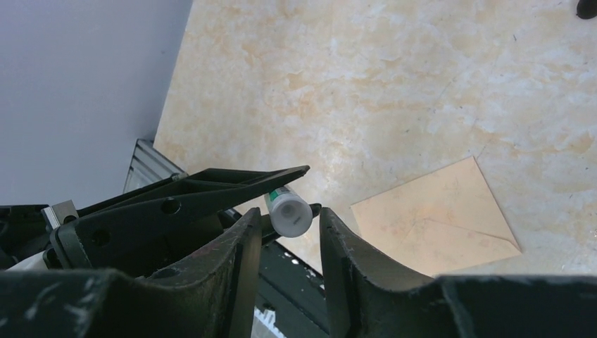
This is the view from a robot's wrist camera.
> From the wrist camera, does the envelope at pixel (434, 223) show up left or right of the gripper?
For the envelope at pixel (434, 223), it's right.
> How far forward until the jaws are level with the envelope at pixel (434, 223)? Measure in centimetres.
10.3 centimetres ahead.
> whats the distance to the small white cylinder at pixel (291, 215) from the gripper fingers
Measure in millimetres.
roughly 7 millimetres
